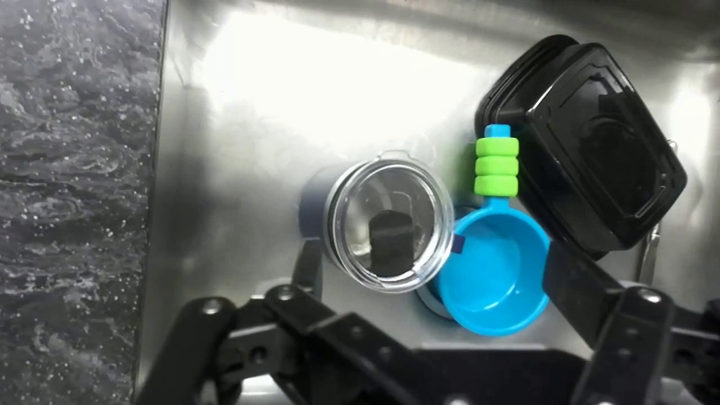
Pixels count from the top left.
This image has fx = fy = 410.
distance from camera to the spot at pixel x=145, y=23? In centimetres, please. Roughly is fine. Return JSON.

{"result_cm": 18}

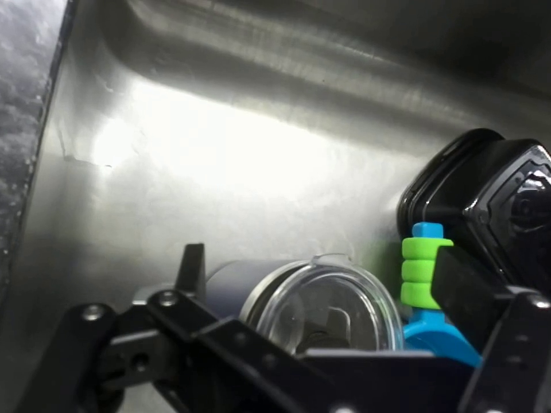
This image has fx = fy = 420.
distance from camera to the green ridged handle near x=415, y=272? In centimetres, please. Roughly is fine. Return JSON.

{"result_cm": 32}

